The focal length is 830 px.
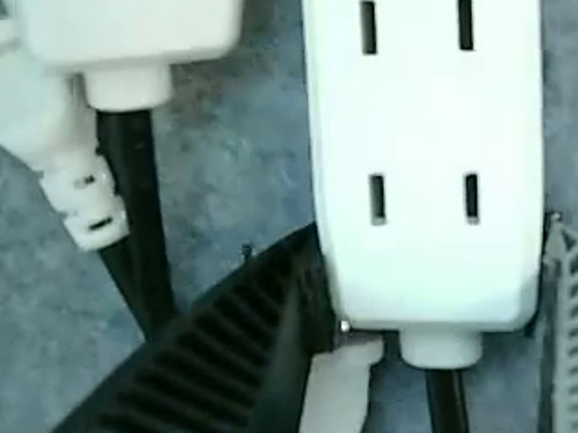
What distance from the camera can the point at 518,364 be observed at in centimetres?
11.7

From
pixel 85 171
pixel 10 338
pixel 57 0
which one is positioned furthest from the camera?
pixel 10 338

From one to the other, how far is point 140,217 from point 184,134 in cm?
1.3

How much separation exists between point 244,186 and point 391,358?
33 millimetres

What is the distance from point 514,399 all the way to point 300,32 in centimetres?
6.0

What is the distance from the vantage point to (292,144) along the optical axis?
0.115m

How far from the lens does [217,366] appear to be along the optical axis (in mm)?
100

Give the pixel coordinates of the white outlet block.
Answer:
(424, 99)

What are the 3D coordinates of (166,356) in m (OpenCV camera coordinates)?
(-0.014, 0.016, 0.100)

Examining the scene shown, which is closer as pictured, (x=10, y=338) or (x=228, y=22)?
(x=228, y=22)

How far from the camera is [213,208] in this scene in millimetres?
122

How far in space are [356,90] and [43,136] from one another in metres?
0.040

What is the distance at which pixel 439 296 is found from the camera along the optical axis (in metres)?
0.109

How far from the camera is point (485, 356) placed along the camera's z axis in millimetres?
118

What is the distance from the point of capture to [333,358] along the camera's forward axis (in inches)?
4.73

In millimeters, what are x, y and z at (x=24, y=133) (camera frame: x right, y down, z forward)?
(-33, -11, 109)

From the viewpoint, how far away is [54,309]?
134mm

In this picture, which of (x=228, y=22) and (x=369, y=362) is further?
(x=369, y=362)
